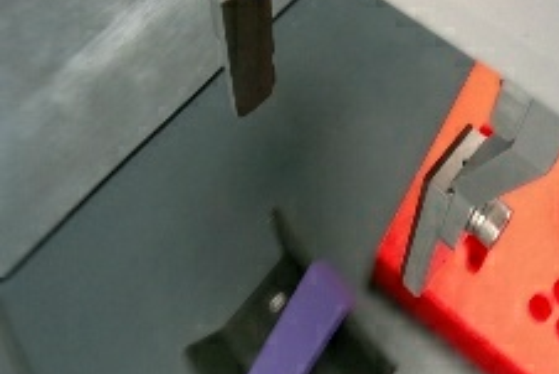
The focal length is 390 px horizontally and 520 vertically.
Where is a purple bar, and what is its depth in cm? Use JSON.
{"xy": [322, 300], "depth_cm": 25.7}
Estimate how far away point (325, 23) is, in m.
0.421
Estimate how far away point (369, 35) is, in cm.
41.2
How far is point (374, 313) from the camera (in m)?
0.330
